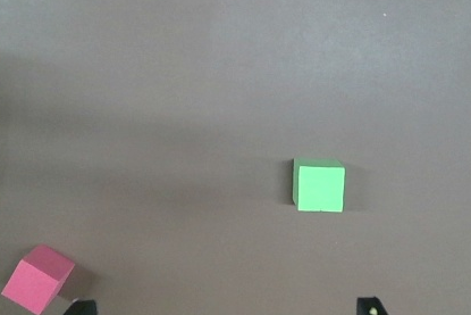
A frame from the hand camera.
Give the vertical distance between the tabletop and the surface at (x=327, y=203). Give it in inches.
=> 2.3
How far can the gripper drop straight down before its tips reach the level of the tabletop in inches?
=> 18.1
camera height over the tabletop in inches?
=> 24.1
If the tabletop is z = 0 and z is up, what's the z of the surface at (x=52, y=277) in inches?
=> 2.0
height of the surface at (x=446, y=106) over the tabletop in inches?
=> 0.0
